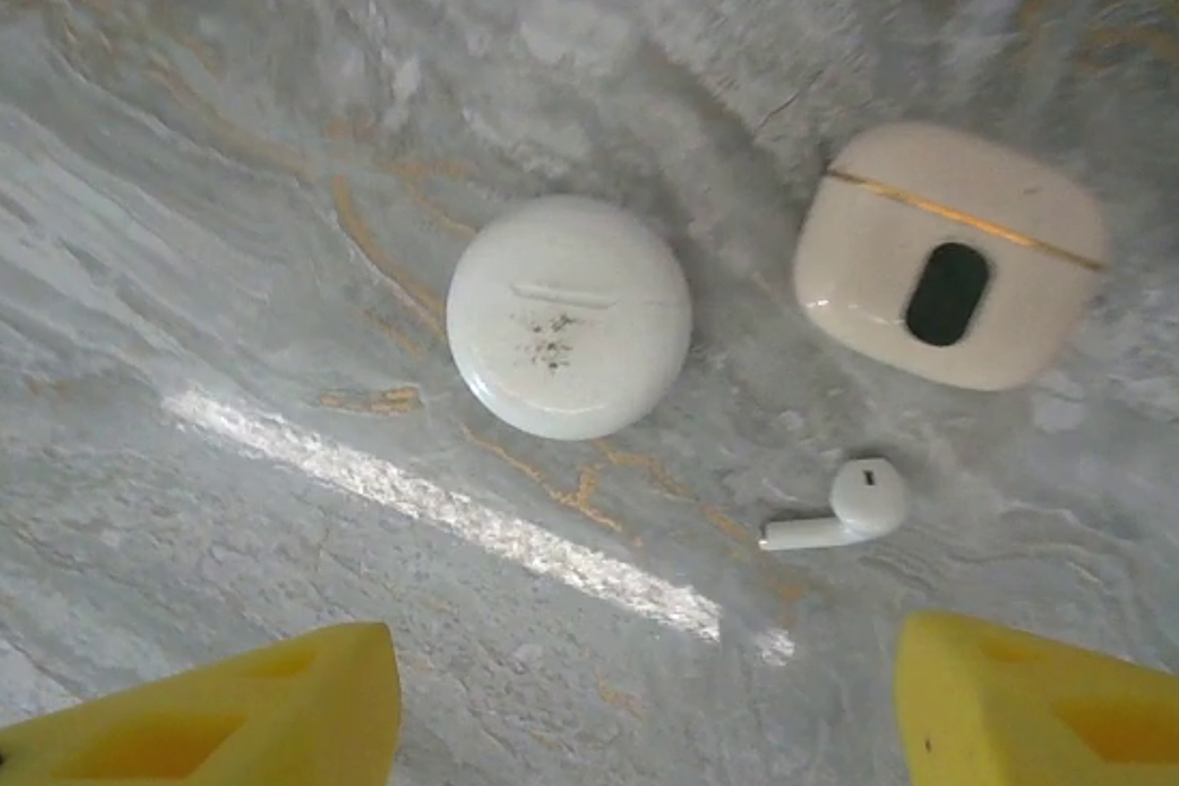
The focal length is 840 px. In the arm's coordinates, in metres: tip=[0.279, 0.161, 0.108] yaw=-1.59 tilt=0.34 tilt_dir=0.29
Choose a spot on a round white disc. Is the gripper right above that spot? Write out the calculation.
Round white disc: at (570, 318)
Spot straight below the gripper: (690, 447)
Offset right in the image ≈ -0.023 m
Offset up in the image ≈ 0.031 m
Image right, in the arm's axes = (cos(yaw), sin(yaw)) = (cos(-1.59), sin(-1.59)) = (-0.019, -1.000)
Image up, in the arm's axes = (-sin(yaw), cos(yaw)) = (1.000, -0.019)
Move = offset right × image right + offset up × image up = -0.023 × (-0.019, -1.000) + 0.031 × (1.000, -0.019) = (0.031, 0.022) m
Target = tip + move = (0.279, 0.161) + (0.031, 0.022) = (0.310, 0.183) m
Length of the move = √(0.031² + 0.022²) = 0.038 m
Lined up (within 0.02 m)? 0.038 ≥ 0.02, so no
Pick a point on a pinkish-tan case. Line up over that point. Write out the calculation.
Pinkish-tan case: at (950, 254)
Spot straight below the gripper: (690, 447)
Offset right in the image ≈ 0.047 m
Offset up in the image ≈ 0.043 m
Image right, in the arm's axes = (cos(yaw), sin(yaw)) = (cos(-1.59), sin(-1.59)) = (-0.019, -1.000)
Image up, in the arm's axes = (-sin(yaw), cos(yaw)) = (1.000, -0.019)
Move = offset right × image right + offset up × image up = 0.047 × (-0.019, -1.000) + 0.043 × (1.000, -0.019) = (0.042, -0.048) m
Target = tip + move = (0.279, 0.161) + (0.042, -0.048) = (0.321, 0.113) m
Length of the move = √(0.042² + (-0.048)²) = 0.064 m
Already lined up (within 0.02 m)? 0.064 ≥ 0.02, so no
